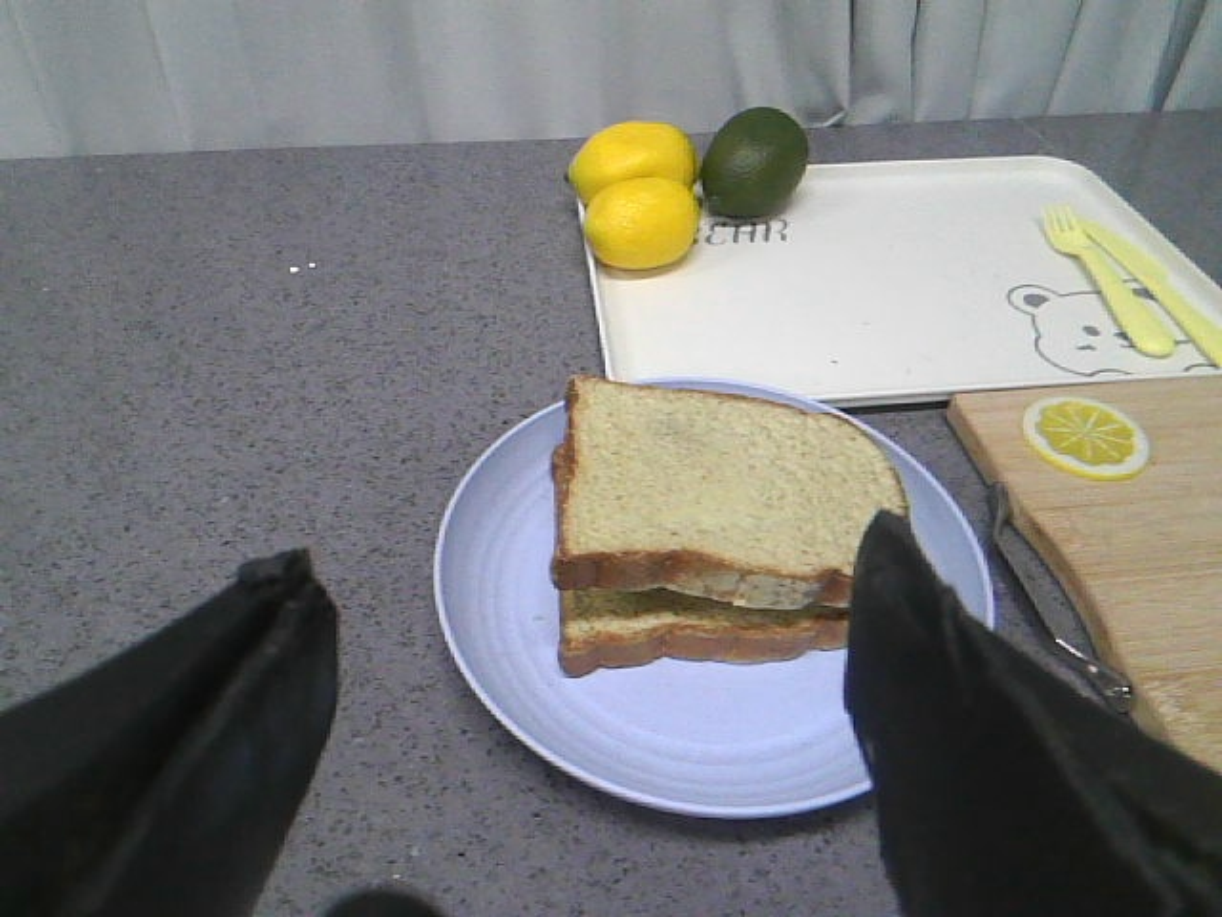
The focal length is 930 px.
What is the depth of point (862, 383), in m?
0.52
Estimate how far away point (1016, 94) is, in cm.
78.8
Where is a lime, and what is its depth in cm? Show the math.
Pixel: (755, 161)
Edges: (755, 107), (755, 216)
Span in the image = 216 − 107 = 109 px
True span ≈ 7.3 cm
Distance from the camera = focal length × true span ÷ span in the image = 930 × 7.3 ÷ 109 = 62.3 cm
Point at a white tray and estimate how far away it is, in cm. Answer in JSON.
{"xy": [858, 289], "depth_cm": 58.8}
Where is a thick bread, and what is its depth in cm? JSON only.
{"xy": [715, 478], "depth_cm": 37.9}
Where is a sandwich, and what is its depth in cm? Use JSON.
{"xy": [703, 575], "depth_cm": 34.6}
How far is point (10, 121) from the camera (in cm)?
70.2
